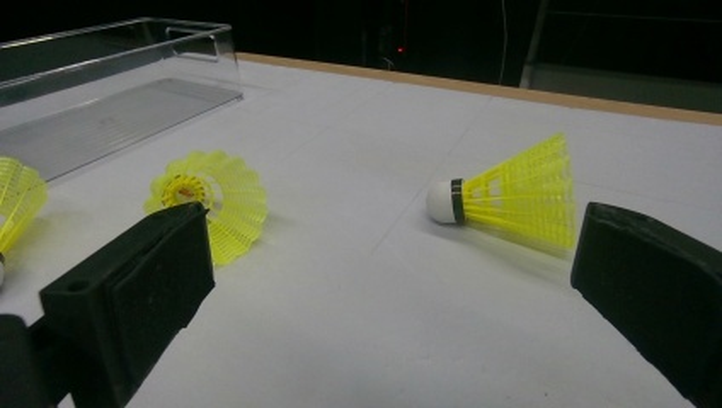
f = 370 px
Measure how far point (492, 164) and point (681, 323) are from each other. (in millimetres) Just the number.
236
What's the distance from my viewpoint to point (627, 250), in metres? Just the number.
0.07
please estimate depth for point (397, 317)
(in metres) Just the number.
0.18
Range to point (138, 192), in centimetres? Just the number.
27
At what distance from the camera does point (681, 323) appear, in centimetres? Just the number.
7
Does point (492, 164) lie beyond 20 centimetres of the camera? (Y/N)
Y
